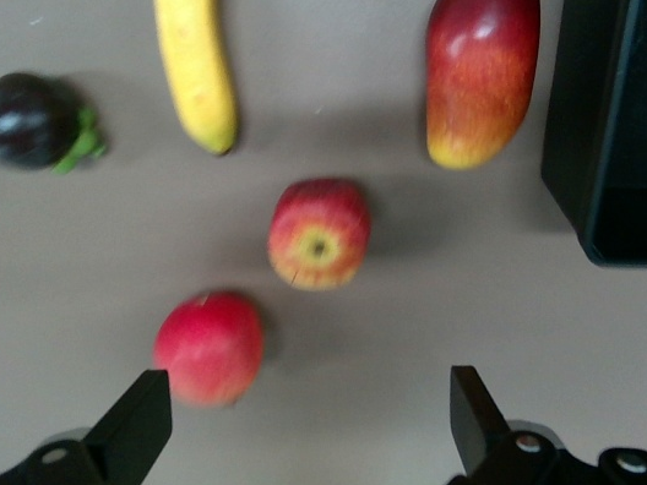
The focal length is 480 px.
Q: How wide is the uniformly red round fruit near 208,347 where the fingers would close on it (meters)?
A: 0.078 metres.
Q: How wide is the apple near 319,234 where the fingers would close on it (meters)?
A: 0.063 metres.
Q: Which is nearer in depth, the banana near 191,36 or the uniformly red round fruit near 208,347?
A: The banana.
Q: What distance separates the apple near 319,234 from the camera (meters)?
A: 0.292 metres.
